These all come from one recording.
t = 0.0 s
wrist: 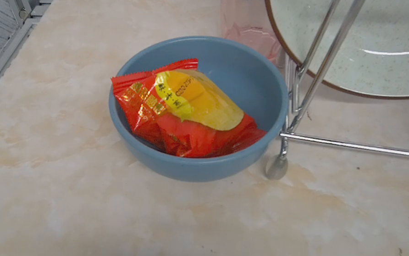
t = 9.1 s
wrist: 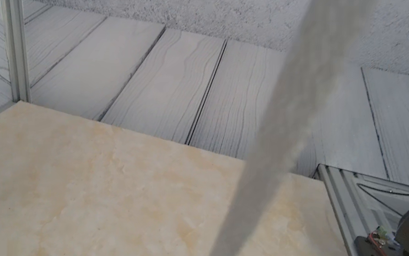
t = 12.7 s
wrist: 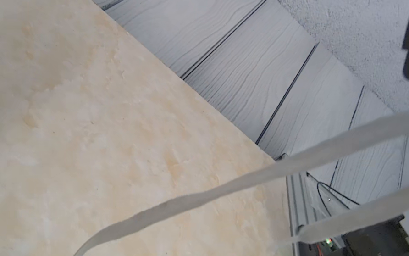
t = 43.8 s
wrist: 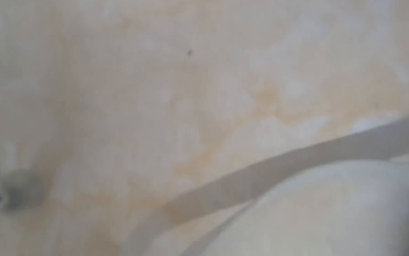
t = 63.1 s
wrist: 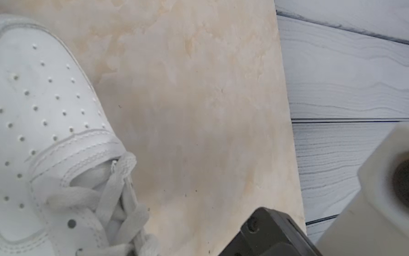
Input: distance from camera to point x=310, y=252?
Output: 14.7 cm.
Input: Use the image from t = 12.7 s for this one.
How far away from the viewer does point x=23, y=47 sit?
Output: 37.9 cm.
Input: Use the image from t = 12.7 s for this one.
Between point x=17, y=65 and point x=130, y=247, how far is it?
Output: 24.8 cm.
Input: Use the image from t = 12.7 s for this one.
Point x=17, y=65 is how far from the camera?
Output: 35.2 cm.
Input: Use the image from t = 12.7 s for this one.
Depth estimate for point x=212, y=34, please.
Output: 66.7 cm.
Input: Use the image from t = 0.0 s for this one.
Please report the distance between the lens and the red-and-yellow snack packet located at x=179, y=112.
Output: 19.7 cm.
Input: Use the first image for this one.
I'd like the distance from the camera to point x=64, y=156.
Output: 21.9 cm.
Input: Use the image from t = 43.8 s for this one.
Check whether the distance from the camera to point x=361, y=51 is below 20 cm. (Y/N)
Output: Y.
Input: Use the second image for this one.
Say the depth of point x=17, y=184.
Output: 44.1 cm.
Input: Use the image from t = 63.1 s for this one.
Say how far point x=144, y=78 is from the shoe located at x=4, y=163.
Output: 17.6 cm.
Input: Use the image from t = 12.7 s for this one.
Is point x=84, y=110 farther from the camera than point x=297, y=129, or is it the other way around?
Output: Point x=297, y=129.
